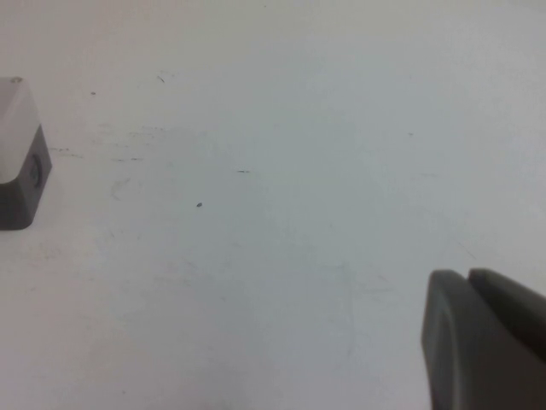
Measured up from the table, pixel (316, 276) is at 0cm.
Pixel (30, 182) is 2cm above the table.
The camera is 22cm above the table.
